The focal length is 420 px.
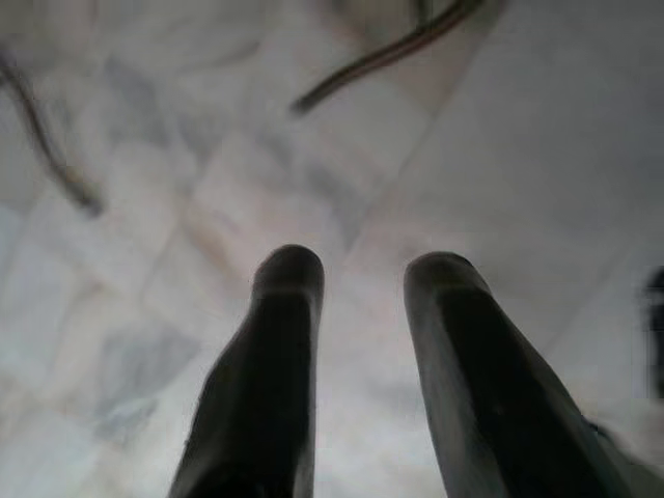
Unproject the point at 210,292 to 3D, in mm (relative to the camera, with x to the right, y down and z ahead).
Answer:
(-202, 67, 685)

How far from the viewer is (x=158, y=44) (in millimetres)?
778

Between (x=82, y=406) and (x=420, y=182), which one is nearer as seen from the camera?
(x=420, y=182)

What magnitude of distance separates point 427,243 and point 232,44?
48.3 centimetres

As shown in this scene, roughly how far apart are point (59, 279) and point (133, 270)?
0.16 m

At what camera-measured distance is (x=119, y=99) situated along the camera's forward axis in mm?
777

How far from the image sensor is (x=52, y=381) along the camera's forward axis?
0.76 meters

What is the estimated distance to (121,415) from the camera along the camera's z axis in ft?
2.38

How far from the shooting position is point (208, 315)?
0.69 meters

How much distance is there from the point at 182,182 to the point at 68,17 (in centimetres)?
42.6

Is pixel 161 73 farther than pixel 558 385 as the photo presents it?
Yes

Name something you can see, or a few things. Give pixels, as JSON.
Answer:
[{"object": "floor", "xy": [540, 156]}]

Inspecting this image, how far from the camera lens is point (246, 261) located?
0.67 m

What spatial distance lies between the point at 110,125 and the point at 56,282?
0.30 metres

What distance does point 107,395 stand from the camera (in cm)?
73.3

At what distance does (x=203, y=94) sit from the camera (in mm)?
735

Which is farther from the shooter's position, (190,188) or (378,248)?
(190,188)

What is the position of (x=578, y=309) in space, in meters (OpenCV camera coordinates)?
(0.338, 0.082, 0.587)
